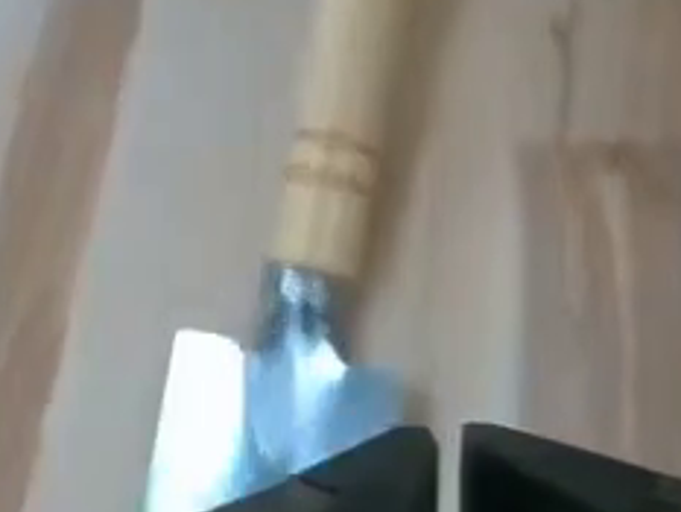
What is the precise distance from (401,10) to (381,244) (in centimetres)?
4.6

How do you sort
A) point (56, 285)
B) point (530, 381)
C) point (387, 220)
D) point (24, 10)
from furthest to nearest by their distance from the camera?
point (24, 10) > point (56, 285) > point (387, 220) > point (530, 381)

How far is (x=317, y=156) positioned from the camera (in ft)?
0.58

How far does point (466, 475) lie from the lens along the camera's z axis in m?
0.10

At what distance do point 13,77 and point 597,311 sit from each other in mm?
150

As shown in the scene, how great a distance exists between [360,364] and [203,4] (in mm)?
94

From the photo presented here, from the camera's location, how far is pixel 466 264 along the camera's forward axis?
0.573 feet

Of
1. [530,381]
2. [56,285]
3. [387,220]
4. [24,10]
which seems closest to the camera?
[530,381]

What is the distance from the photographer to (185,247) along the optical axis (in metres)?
0.20

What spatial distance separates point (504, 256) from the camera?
0.17 meters

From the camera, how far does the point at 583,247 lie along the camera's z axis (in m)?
0.17

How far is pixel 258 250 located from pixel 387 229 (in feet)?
0.09

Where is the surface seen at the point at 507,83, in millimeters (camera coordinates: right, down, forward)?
(32, -33, 184)

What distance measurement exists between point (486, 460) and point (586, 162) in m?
0.09

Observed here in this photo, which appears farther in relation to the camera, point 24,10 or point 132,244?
point 24,10

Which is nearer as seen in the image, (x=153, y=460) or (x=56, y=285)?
(x=153, y=460)

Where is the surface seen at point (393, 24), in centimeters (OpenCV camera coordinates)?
(1.0, -4.4, 18.4)

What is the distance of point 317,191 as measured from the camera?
177 mm

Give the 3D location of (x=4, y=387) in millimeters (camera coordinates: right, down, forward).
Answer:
(-72, 28, 202)

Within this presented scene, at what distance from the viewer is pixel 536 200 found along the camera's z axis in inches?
6.84

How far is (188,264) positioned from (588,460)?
12.5 cm

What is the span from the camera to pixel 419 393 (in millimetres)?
170

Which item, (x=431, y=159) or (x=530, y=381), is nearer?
(x=530, y=381)
